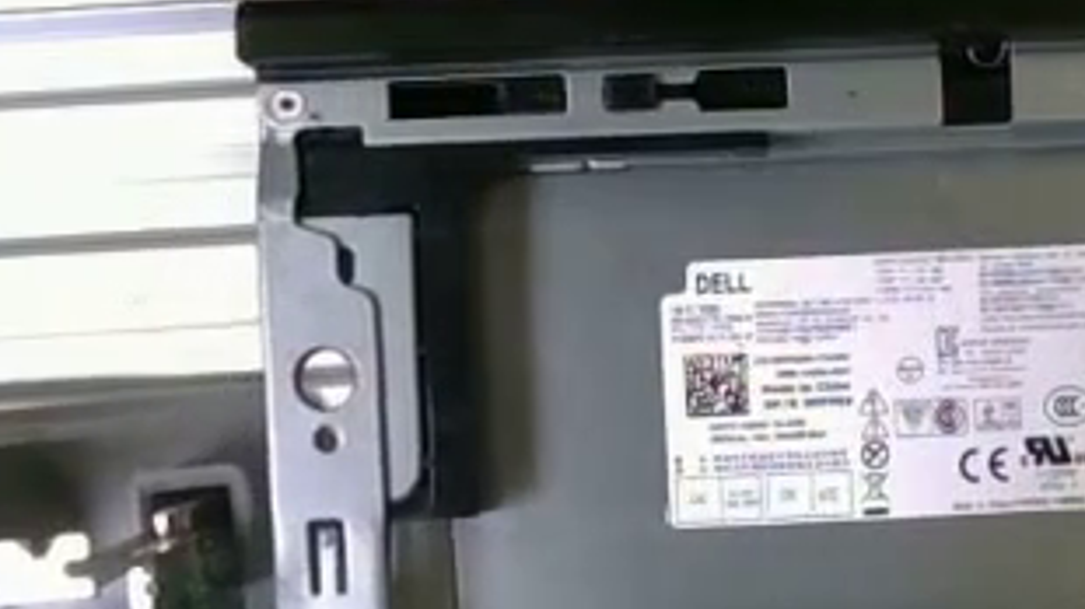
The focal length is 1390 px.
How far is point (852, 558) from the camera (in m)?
0.224
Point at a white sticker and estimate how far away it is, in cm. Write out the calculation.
Location: (922, 383)
Edges: (899, 257), (910, 515)
Size in pixels = √((910 - 899)² + (515 - 257)²) = 258 px
Real size ≈ 4.2 cm
Distance from the camera = focal length × real size / size in pixels = 1390 × 4.2 / 258 = 22.6 cm
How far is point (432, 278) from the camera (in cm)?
20.9
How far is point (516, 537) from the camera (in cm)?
22.3
